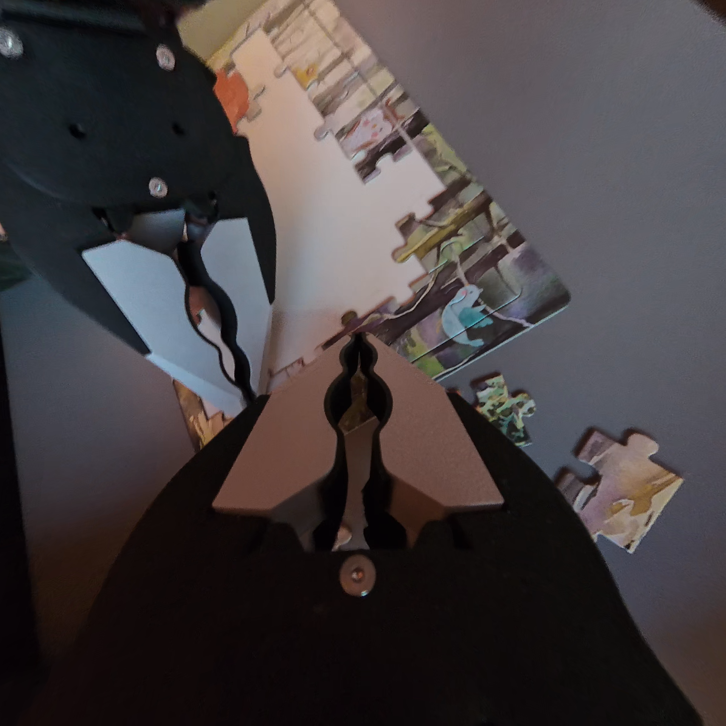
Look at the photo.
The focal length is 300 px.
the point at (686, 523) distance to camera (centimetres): 11.3
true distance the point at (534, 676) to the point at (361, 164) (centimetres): 21.3
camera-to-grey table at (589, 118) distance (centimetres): 14.3
